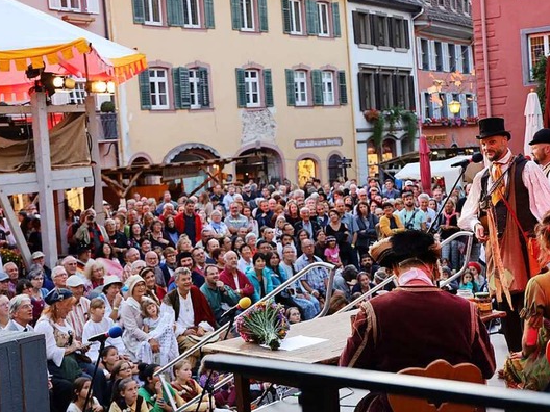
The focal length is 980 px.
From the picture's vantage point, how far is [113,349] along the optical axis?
871 centimetres

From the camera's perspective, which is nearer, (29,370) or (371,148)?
(29,370)

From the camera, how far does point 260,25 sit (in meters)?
33.0

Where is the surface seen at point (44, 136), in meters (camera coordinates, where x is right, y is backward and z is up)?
(-3.31, -14.12, 0.99)

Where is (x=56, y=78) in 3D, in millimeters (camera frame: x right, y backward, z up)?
(-3161, -14251, 1849)

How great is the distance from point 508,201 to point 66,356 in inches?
164

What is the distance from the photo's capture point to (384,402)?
4069 millimetres

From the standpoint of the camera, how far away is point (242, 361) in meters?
2.15

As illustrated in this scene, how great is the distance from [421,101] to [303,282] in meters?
30.4

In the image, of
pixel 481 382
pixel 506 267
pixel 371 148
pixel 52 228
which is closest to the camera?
pixel 481 382

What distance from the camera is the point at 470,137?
43939 millimetres

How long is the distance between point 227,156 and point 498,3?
9710 millimetres

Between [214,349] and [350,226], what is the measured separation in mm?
11190

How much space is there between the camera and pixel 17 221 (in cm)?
1395

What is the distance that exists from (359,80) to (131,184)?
1569 centimetres

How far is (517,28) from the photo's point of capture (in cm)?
2865

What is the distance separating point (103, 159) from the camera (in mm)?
27901

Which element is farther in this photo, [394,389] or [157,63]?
[157,63]

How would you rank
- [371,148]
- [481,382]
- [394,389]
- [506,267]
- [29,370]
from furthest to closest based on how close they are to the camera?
[371,148] > [506,267] > [29,370] > [481,382] > [394,389]

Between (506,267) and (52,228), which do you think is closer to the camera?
(506,267)

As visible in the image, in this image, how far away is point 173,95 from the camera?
2995 centimetres

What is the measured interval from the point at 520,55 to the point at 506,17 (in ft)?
3.98

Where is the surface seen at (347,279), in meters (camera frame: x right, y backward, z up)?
(0.99, -13.47, -1.01)
